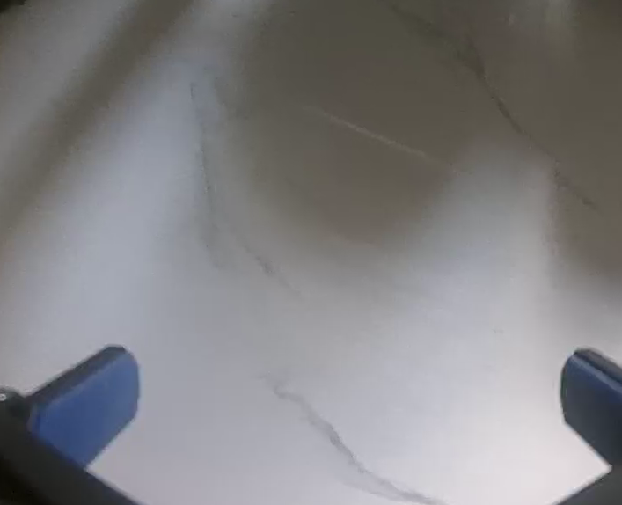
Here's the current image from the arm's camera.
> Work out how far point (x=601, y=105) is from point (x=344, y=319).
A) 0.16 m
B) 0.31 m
A
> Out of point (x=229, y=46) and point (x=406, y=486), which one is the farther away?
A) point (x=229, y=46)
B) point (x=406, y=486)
A
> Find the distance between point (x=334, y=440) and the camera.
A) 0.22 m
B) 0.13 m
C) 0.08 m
A
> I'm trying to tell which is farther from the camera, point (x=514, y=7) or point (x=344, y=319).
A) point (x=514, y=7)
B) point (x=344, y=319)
A
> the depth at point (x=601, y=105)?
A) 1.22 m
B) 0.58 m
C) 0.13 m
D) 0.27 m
D
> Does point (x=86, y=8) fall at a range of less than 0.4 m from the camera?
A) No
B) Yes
B
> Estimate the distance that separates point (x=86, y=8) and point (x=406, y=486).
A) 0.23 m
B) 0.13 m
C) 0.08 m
A
